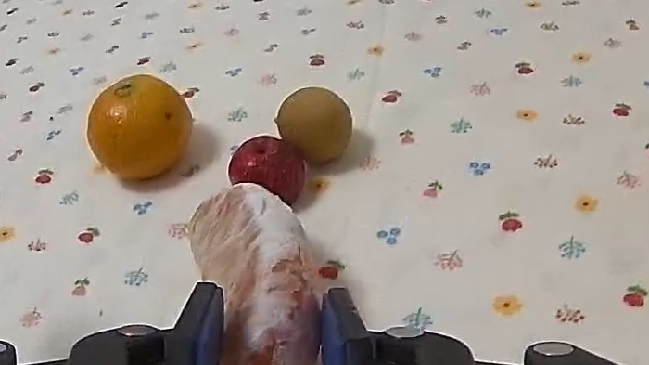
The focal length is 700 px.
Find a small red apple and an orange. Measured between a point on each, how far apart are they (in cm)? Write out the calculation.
Small red apple: pixel (264, 161), depth ≈ 22.0 cm
Orange: pixel (135, 119), depth ≈ 23.8 cm
Offset in the image plane ≈ 4.7 cm
Depth offset = 23.8 − 22.0 = 1.8 cm
Distance = √(offset in the image plane² + depth offset²) = √(4.7² + 1.8²) = 5.0 cm
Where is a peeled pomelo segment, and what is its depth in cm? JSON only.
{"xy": [248, 244], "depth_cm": 14.6}
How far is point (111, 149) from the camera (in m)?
0.241
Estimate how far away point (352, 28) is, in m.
0.315
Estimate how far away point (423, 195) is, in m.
0.219
